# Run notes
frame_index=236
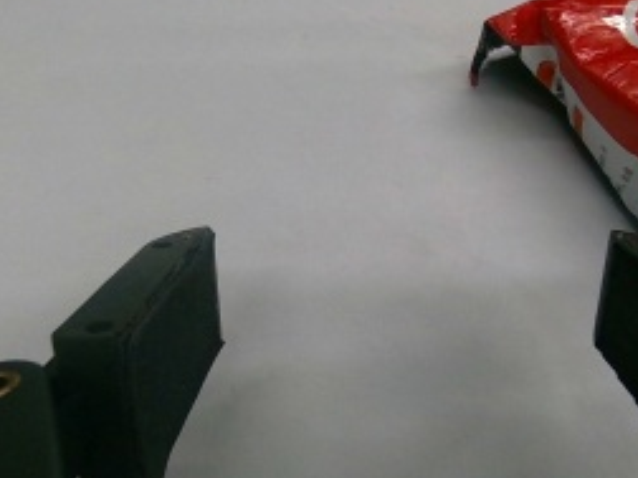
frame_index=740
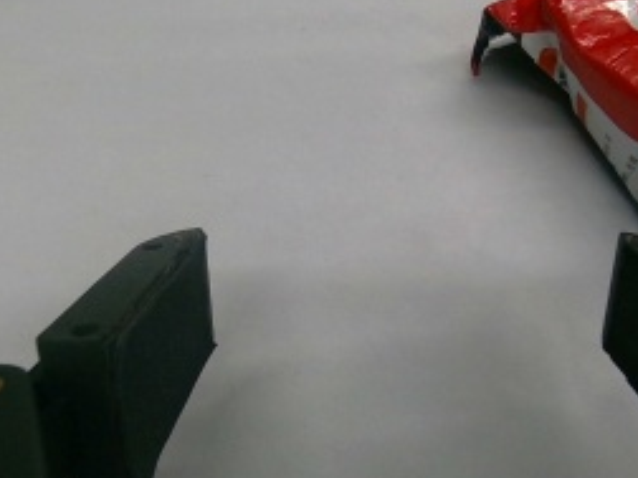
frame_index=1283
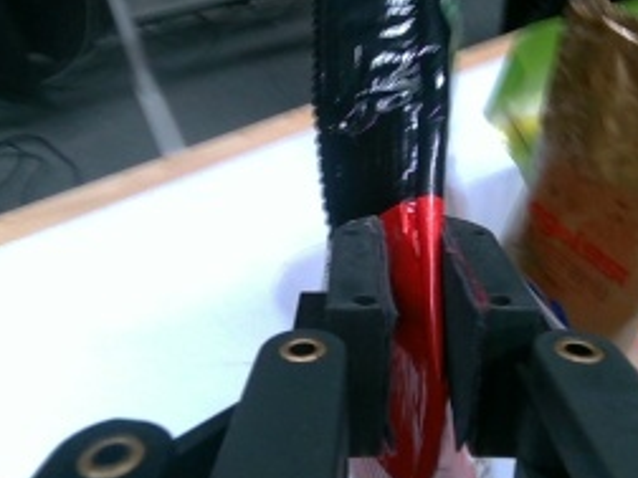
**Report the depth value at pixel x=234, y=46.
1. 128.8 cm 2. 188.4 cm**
2

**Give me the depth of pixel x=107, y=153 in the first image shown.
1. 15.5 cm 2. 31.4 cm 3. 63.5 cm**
1

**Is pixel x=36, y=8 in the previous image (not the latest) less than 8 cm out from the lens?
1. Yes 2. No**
2

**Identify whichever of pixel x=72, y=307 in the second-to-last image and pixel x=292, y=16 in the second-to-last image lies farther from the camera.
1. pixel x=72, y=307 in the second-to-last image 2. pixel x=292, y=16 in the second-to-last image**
2

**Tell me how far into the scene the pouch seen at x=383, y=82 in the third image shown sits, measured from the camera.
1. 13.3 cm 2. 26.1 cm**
1

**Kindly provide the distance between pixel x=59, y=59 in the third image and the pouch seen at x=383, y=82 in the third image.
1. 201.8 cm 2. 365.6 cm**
1

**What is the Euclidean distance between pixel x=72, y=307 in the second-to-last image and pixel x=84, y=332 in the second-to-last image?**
0.7 cm

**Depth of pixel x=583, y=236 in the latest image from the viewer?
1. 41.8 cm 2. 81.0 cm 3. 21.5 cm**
3

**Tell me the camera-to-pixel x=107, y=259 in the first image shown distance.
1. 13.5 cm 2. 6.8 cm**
1

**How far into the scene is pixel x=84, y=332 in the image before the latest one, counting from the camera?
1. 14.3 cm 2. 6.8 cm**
2

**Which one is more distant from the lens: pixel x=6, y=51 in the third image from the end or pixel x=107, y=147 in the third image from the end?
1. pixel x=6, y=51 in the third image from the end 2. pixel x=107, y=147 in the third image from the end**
1

